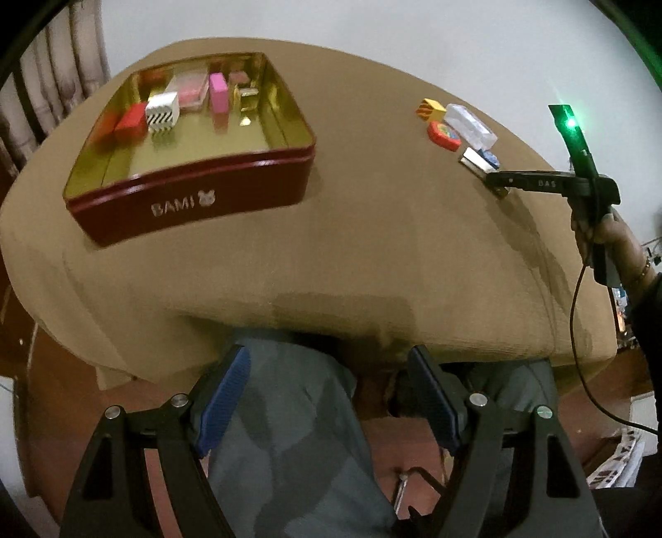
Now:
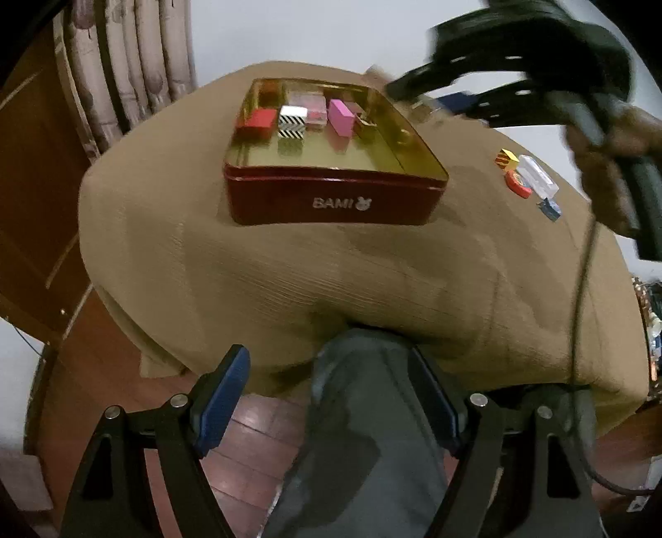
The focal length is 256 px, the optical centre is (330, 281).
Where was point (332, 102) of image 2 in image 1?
[211, 77]
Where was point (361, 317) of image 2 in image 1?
[230, 326]
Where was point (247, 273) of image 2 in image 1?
[117, 296]
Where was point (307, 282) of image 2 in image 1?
[164, 298]
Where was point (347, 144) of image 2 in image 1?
[227, 121]
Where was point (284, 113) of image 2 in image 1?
[150, 105]
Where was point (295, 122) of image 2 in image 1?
[162, 112]
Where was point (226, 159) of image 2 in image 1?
[67, 189]
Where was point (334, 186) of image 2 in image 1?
[171, 188]
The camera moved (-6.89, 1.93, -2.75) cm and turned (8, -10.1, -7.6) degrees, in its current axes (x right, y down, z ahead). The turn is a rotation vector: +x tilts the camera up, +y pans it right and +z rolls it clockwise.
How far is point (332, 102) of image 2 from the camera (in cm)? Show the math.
Same point in image 1: (211, 77)
Lens distortion: too large to triangulate
Depth by eye ≈ 27.4 cm
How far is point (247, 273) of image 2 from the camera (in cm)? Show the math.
Same point in image 1: (117, 296)
Lens distortion: too large to triangulate
Depth by eye ≈ 19.5 cm
